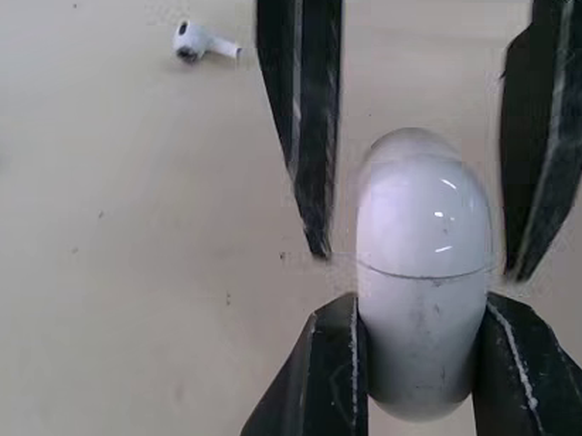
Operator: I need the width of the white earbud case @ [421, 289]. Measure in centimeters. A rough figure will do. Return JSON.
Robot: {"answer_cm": 2}
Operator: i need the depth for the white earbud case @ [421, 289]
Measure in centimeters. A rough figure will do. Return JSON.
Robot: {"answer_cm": 7}
